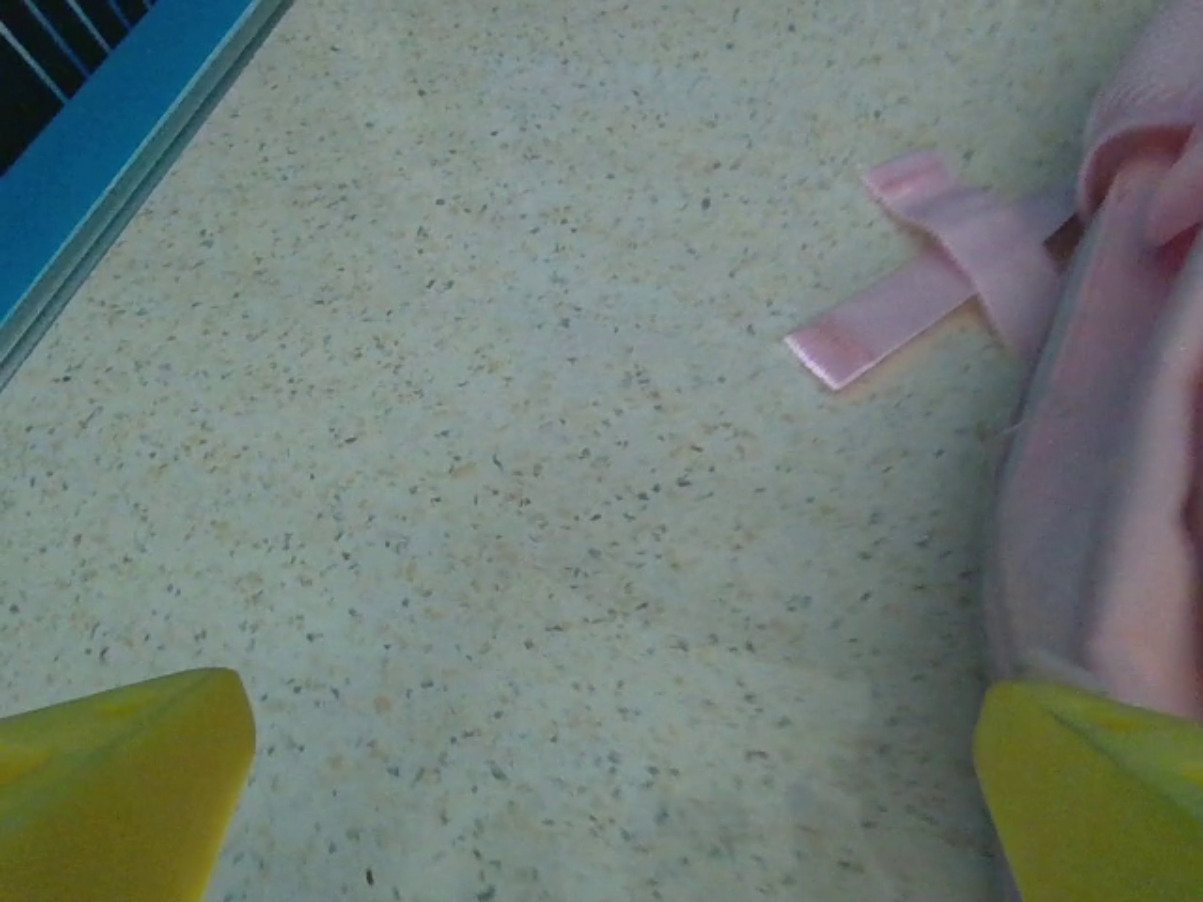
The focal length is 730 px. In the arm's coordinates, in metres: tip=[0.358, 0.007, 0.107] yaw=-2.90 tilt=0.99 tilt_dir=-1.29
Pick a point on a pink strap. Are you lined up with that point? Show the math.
Pink strap: pixel (987, 254)
Spot straight below the gripper: (637, 785)
Error right in the picture ≈ 0.117 m
Error up in the picture ≈ 0.156 m
Picture right, in the arm's axes = (cos(yaw), sin(yaw)) = (cos(-2.90), sin(-2.90)) = (-0.971, -0.239)
Picture up, in the arm's axes = (-sin(yaw), cos(yaw)) = (0.239, -0.971)
Move = error right × picture right + error up × picture up = 0.117 × (-0.971, -0.239) + 0.156 × (0.239, -0.971) = (-0.076, -0.179) m
New position = tip + move = (0.358, 0.007) + (-0.076, -0.179) = (0.282, -0.172) m
Length of the move = √((-0.076)² + (-0.179)²) = 0.194 m
Lined up (within 0.02 m)? 0.194 ≥ 0.02, so no
